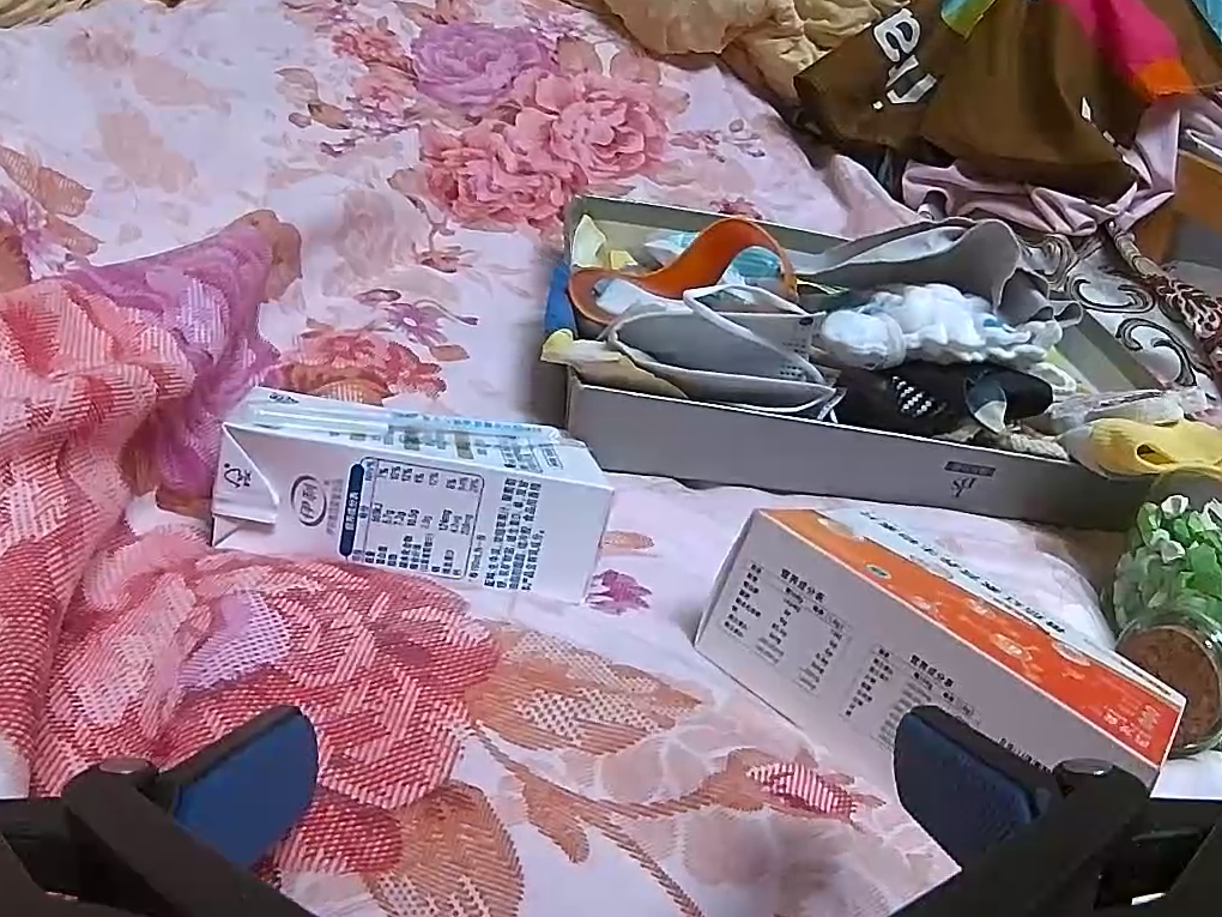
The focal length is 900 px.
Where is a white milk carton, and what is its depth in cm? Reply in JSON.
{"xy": [416, 494], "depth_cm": 24.4}
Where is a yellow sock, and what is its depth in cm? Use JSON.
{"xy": [1184, 441], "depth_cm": 32.6}
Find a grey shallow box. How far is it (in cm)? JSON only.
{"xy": [787, 458], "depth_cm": 35.3}
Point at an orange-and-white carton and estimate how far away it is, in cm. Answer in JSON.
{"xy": [930, 643], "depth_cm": 20.6}
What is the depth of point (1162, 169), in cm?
65.1
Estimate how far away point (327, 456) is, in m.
0.236
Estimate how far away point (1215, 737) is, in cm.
25.6
